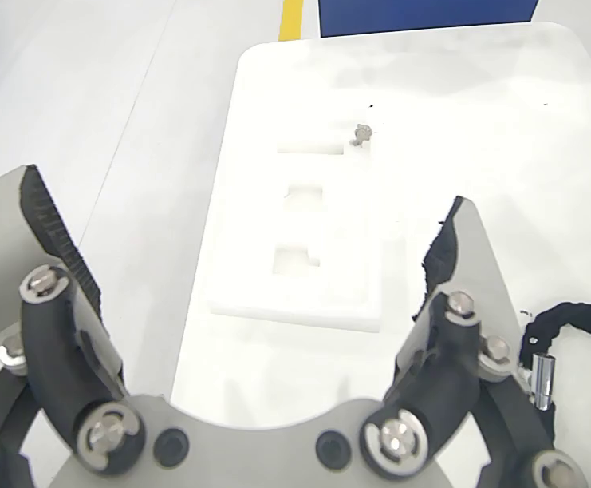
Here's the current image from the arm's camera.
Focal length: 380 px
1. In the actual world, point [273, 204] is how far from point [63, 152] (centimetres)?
133.6 cm or so.
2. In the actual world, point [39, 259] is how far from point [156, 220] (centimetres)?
124.2 cm or so.
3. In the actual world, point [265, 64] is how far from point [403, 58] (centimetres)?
24.8 cm or so.
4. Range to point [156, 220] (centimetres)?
I'd estimate 125.7 cm.
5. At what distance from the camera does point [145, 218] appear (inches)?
49.7 in or so.
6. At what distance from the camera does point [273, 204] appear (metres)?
It's about 0.513 m away.
